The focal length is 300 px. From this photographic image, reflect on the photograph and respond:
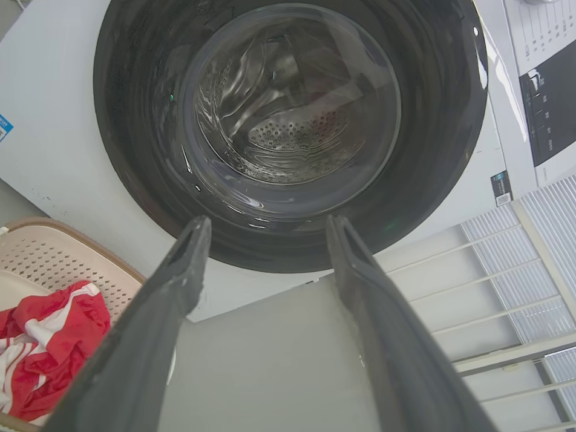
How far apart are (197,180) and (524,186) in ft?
1.724

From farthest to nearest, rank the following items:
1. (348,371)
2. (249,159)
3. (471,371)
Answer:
(471,371) > (348,371) > (249,159)

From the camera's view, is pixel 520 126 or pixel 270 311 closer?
pixel 520 126

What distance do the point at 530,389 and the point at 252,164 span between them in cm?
212.2

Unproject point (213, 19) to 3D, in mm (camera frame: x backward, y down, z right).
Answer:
(-341, -234, -88)

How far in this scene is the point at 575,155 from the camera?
0.468 m

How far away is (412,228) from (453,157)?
0.403 feet

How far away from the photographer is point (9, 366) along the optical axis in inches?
13.80

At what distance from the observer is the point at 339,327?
1.602 meters

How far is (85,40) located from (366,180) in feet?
1.418

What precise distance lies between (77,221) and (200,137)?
0.955ft

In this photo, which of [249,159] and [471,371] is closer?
[249,159]

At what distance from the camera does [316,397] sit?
1108 millimetres

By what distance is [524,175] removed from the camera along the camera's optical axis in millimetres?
475

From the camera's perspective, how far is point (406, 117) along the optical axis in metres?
0.398

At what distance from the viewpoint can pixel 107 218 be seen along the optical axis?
521 mm

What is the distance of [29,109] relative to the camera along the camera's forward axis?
39.9 centimetres

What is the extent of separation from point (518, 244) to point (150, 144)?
205.4 centimetres

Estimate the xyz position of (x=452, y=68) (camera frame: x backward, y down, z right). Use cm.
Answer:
(-34.2, -17.0, 18.9)

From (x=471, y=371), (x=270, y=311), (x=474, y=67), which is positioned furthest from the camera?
(x=471, y=371)

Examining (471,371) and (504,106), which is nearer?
(504,106)

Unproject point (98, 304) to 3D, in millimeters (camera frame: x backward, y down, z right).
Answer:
(-489, 150, -321)

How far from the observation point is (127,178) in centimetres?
43.2
